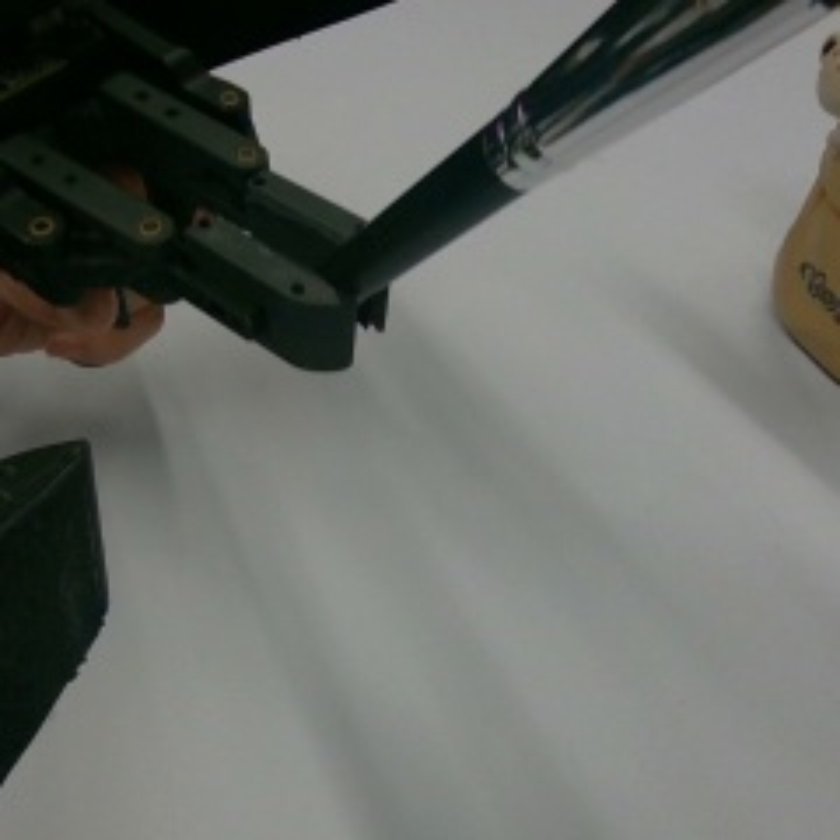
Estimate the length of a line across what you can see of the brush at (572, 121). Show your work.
True size: about 1.2 cm
Edges: (542, 72), (592, 153)
Apparent size = sqrt((592 - 542)^2 + (153 - 72)^2) = 95 px
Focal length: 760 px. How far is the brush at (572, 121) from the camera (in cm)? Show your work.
Depth = focal length * true size / apparent size = 760 * 1.2 / 95 = 9.6 cm
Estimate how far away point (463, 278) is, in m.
0.321
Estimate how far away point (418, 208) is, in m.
0.127
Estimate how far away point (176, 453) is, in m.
0.284
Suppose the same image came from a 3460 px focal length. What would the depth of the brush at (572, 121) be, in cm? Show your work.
Depth = focal length * true size / apparent size = 3460 * 1.2 / 95 = 43.7 cm
